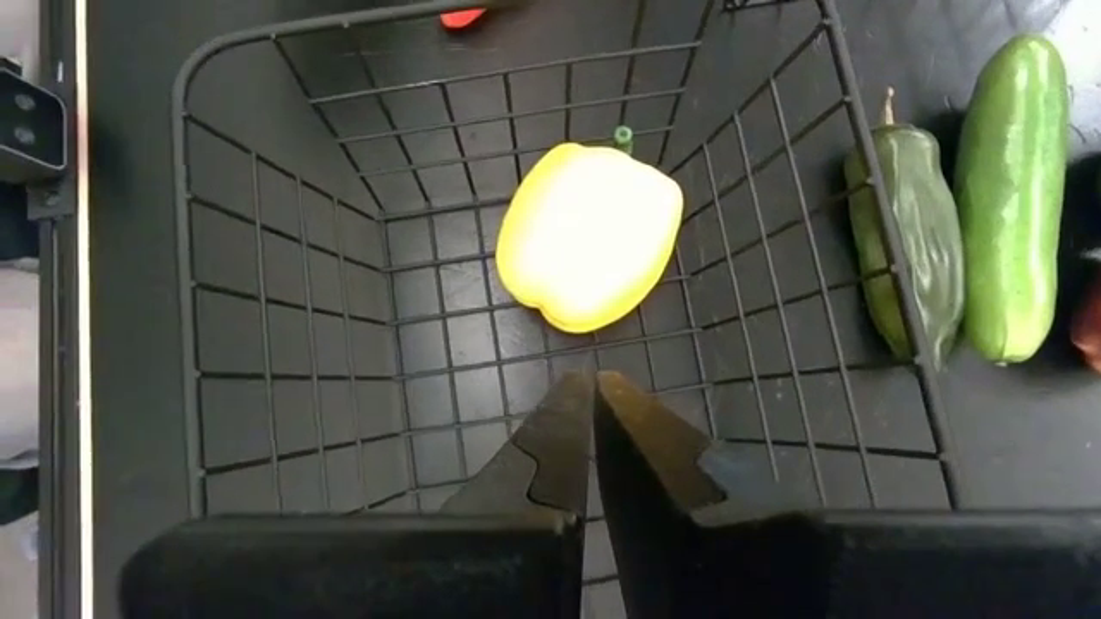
What would the coordinates of the green cucumber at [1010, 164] be in the camera's reference frame (x right, y down, z forward), in mm?
Answer: (219, -67, 263)
Along the camera axes (x right, y down, z forward), how far is the yellow bell pepper from the camera in each direction? Give signed values in mm.
Answer: (16, -26, 225)
